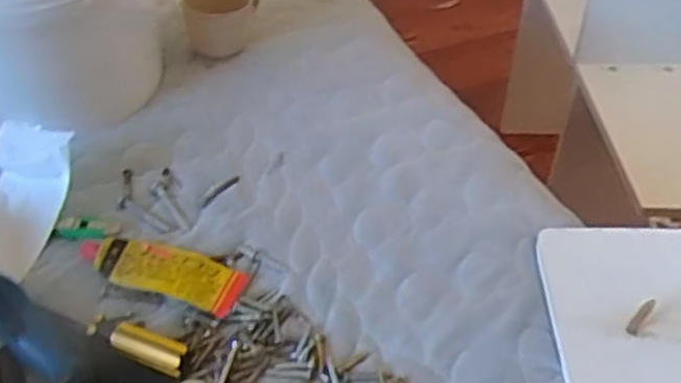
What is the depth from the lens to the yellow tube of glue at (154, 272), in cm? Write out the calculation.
Edges: (80, 243), (242, 296)
Actual span across the view: about 11.4 cm
Apparent span = sqrt((242 - 80)^2 + (296 - 243)^2) = 170 px
Focal length: about 730 px
Depth = focal length * actual span / apparent span = 730 * 11.4 / 170 = 49.0 cm
